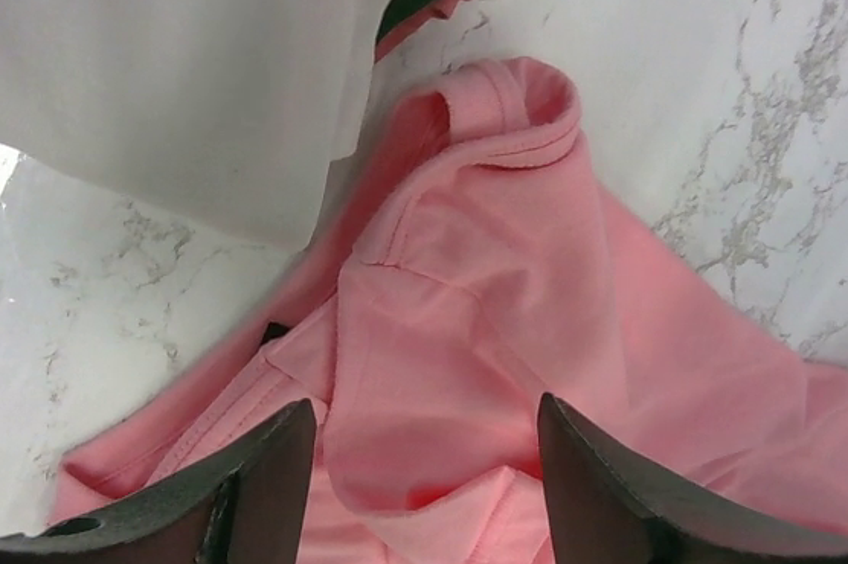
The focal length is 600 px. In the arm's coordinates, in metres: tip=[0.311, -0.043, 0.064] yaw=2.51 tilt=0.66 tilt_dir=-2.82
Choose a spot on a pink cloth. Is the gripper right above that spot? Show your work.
Pink cloth: at (479, 279)
Spot straight below the gripper: (374, 363)
Error right in the image ≈ 0.034 m
Error up in the image ≈ 0.023 m
Image right, in the arm's axes = (cos(yaw), sin(yaw)) = (cos(2.51), sin(2.51)) = (-0.807, 0.590)
Image up, in the arm's axes = (-sin(yaw), cos(yaw)) = (-0.590, -0.807)
Move = error right × image right + error up × image up = 0.034 × (-0.807, 0.590) + 0.023 × (-0.590, -0.807) = (-0.041, 0.001) m
New position = tip + move = (0.311, -0.043) + (-0.041, 0.001) = (0.270, -0.042) m
Distance to move = √((-0.041)² + 0.001²) = 0.041 m
Lined up (within 0.02 m)? 0.041 ≥ 0.02, so no
